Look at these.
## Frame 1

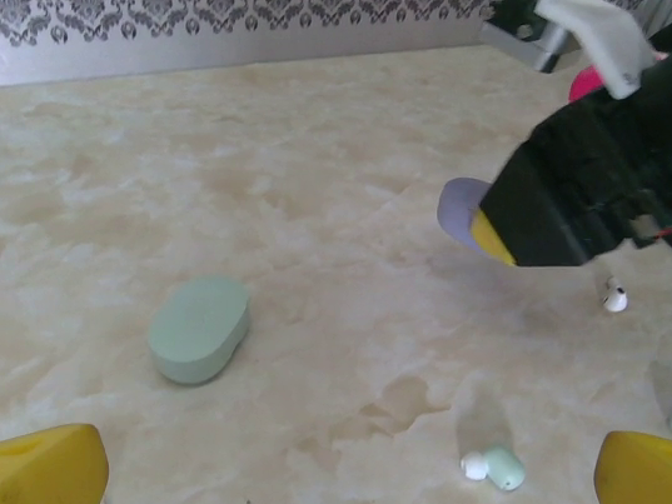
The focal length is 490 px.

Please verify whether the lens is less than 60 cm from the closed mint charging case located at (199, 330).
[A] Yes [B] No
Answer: [A]
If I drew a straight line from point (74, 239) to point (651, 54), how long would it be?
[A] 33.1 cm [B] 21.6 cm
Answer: [A]
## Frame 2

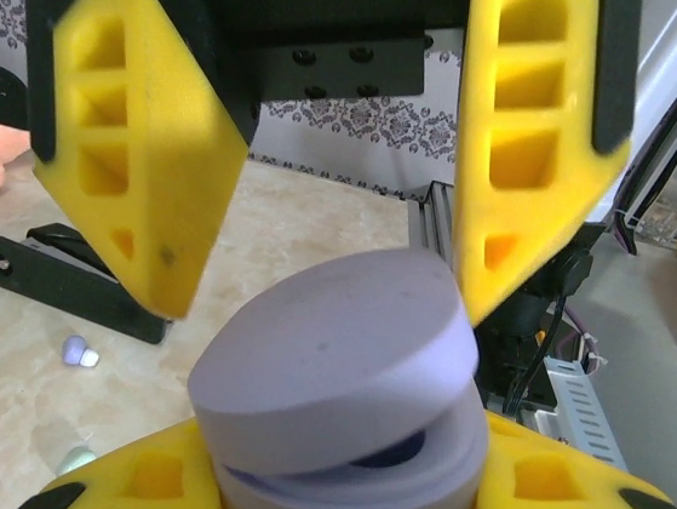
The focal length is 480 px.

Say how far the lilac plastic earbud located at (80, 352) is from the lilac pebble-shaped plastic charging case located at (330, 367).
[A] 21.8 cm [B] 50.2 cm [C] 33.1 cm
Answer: [C]
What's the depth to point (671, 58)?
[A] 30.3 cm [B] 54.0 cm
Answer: [A]
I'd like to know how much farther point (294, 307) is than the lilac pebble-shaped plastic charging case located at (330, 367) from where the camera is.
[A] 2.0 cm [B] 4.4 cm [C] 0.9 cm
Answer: [A]
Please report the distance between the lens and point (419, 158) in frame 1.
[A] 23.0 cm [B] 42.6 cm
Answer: [B]
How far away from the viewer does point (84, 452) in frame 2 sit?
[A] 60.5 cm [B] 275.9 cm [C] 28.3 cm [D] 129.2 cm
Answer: [C]
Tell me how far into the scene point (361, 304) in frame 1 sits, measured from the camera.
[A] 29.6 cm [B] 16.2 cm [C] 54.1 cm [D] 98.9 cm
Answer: [A]
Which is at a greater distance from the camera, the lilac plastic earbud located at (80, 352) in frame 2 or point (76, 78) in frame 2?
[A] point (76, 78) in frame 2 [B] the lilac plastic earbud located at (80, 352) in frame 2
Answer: [B]
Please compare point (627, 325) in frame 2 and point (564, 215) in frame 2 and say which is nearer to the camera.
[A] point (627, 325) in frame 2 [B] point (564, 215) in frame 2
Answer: [B]
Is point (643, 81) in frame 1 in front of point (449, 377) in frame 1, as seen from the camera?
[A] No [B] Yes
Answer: [B]
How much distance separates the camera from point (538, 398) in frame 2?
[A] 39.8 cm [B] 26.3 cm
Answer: [A]
